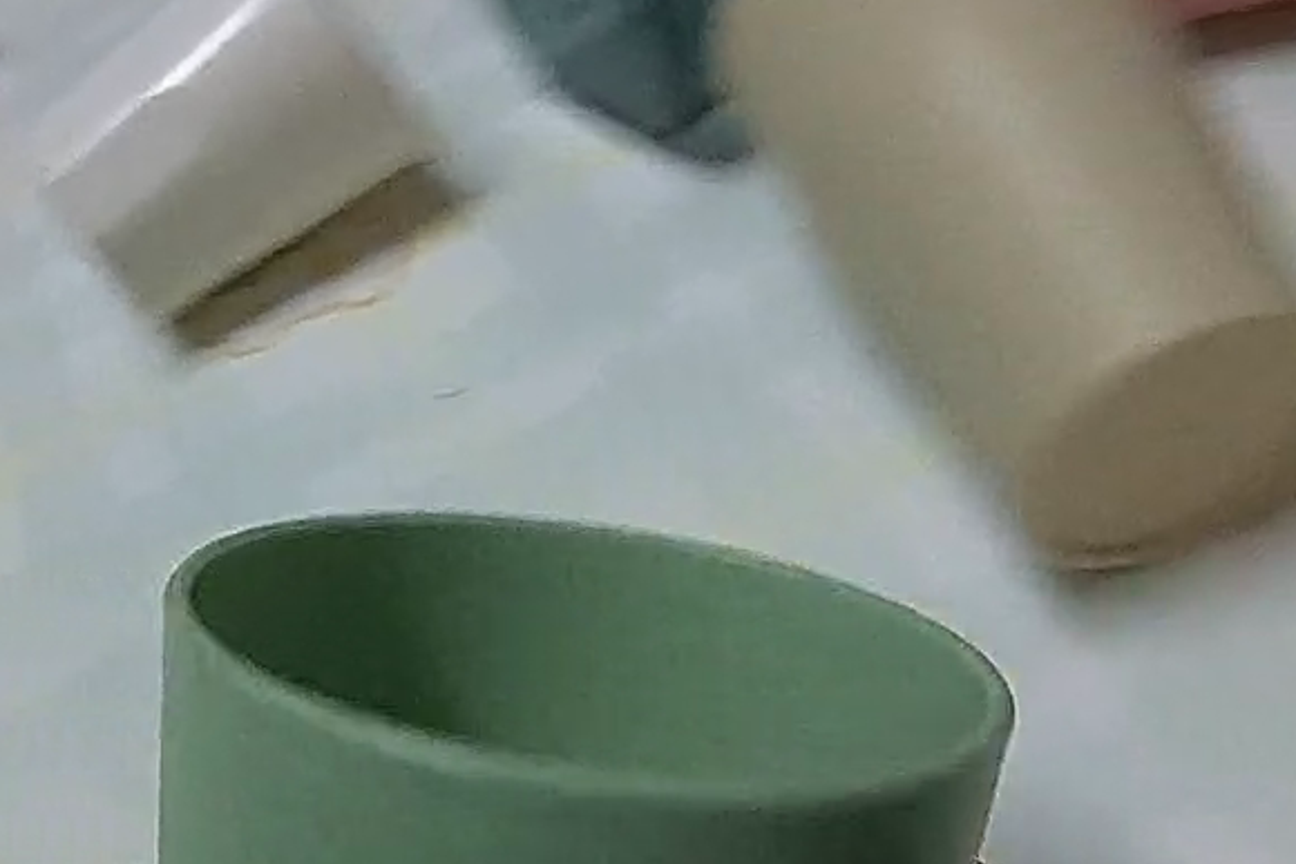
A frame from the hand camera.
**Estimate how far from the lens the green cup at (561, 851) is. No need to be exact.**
9 centimetres

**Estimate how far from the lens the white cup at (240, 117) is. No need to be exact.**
29 centimetres

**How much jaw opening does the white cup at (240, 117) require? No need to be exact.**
6 centimetres

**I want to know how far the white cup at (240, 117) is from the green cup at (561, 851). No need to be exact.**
23 centimetres

